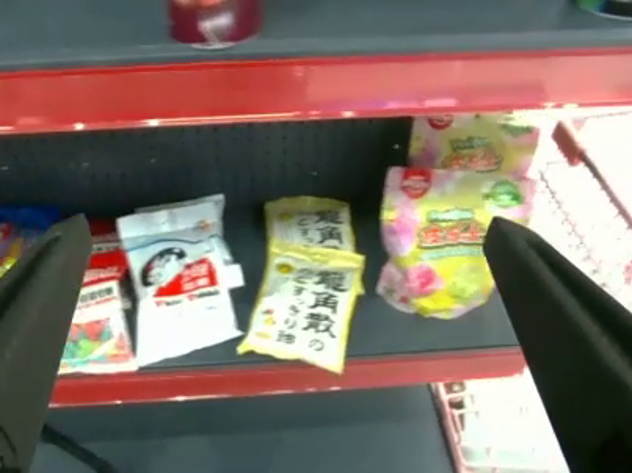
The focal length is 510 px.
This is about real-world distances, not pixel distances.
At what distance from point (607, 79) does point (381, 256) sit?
0.42m

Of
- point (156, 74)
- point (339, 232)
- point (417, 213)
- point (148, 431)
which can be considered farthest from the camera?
point (148, 431)

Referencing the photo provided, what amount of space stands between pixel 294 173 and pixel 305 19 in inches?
17.14

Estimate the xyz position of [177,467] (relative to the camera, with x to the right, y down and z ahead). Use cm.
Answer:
(-25.3, 42.5, 91.3)

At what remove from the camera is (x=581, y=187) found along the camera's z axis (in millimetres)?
685

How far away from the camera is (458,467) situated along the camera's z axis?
0.96 m

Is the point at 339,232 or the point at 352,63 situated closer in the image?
the point at 352,63

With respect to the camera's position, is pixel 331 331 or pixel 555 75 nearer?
pixel 555 75

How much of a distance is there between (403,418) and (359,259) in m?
0.43

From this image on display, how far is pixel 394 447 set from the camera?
0.98 meters

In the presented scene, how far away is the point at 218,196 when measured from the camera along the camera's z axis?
0.80 m

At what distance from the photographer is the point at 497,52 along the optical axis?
14.58 inches

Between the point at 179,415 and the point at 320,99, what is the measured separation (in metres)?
0.81

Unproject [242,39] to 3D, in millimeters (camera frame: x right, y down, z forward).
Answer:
(-50, -131, 345)

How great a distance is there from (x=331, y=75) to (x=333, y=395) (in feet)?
2.63

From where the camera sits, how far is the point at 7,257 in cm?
68.2

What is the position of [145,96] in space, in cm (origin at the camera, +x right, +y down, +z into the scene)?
(-11.4, -9.3, 33.6)

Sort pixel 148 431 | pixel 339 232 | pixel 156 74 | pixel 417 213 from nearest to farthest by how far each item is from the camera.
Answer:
pixel 156 74, pixel 417 213, pixel 339 232, pixel 148 431

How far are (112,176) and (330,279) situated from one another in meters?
0.36

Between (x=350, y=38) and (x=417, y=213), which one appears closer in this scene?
(x=350, y=38)

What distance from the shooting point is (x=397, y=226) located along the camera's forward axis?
0.65m

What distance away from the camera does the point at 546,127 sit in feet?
2.41

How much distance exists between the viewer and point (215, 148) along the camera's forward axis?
74.8cm
